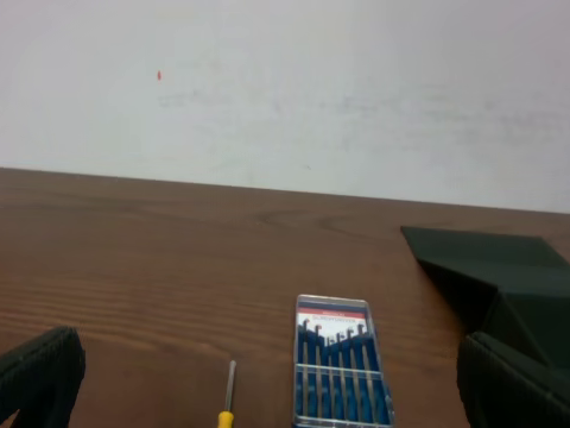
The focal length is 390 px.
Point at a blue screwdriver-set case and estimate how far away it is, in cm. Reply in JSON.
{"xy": [342, 394], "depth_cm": 28.1}
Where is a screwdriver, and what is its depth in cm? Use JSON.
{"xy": [228, 408], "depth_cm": 28.0}
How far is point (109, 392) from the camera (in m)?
0.29
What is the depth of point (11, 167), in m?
0.66
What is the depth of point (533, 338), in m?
0.27
